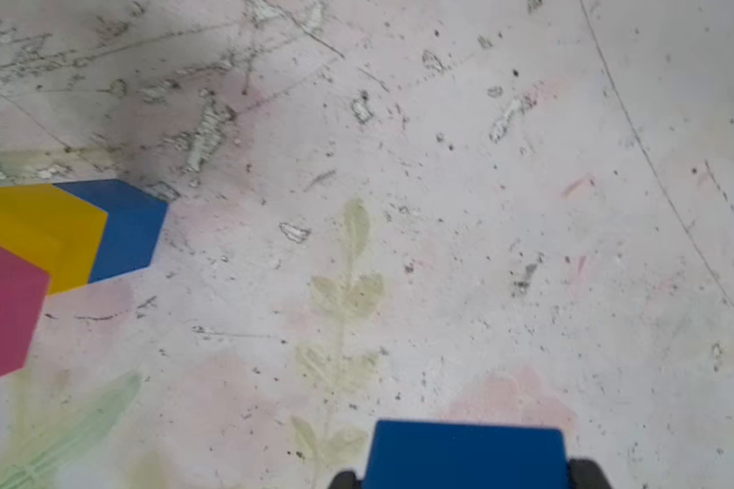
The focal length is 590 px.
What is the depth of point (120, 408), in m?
0.29
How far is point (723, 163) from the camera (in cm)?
23.8
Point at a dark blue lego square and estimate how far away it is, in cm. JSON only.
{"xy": [135, 210], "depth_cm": 26.8}
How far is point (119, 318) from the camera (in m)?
0.29
